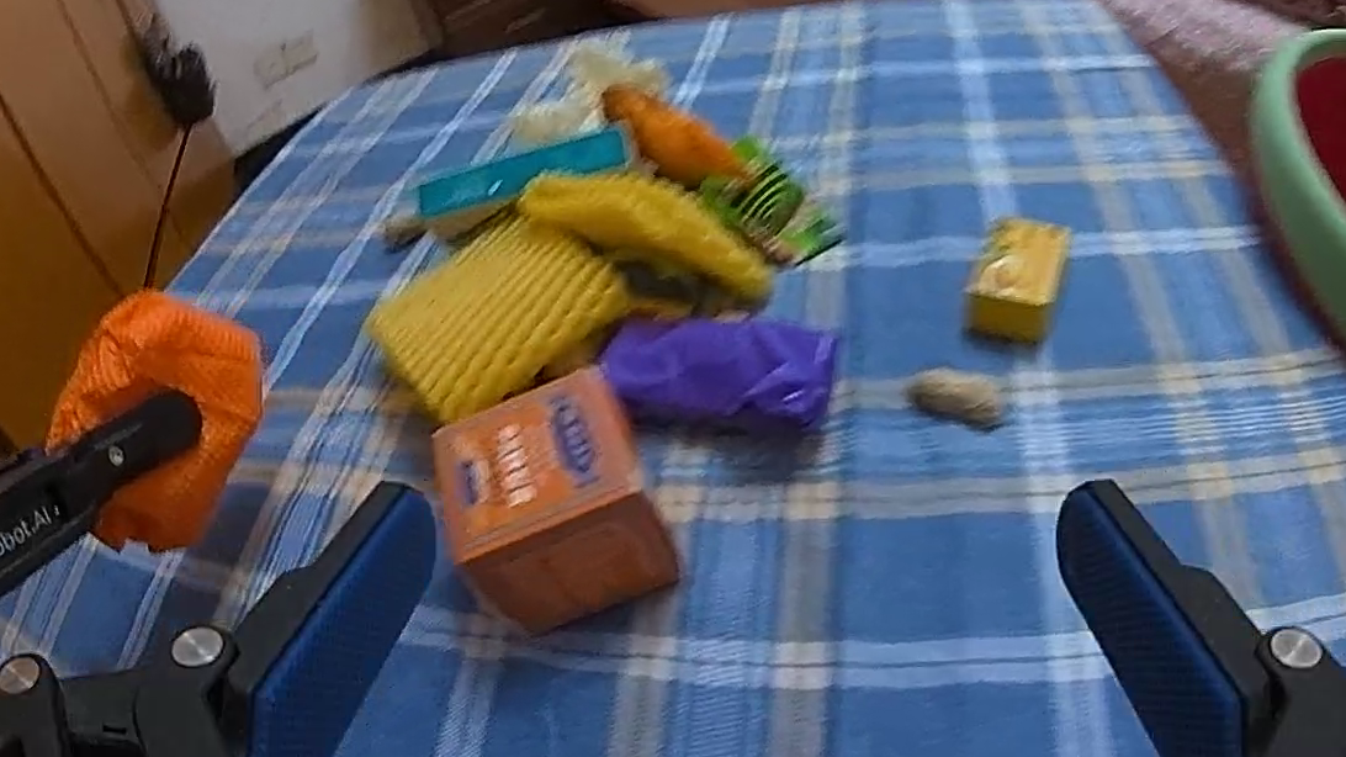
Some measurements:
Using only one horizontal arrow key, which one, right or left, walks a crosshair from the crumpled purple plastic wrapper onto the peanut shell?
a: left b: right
b
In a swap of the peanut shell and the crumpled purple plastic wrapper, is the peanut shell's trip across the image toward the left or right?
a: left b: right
a
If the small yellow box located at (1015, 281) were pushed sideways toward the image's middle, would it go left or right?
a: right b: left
b
